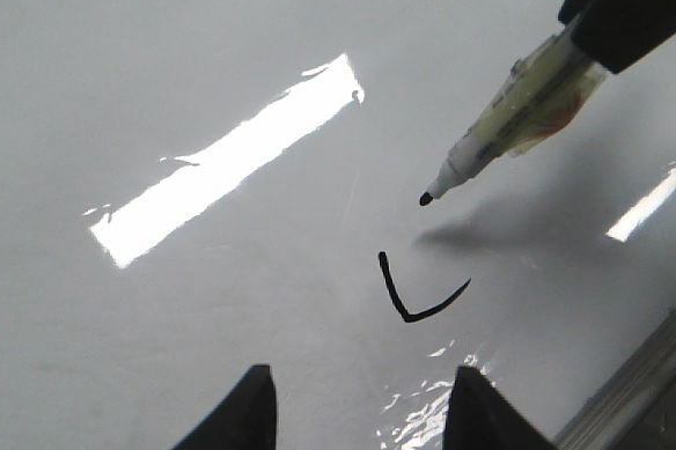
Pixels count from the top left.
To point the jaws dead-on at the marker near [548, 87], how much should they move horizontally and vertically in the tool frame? Go 2.6 in right and 2.1 in up.
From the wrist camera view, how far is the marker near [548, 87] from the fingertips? Looks like 5.3 in.
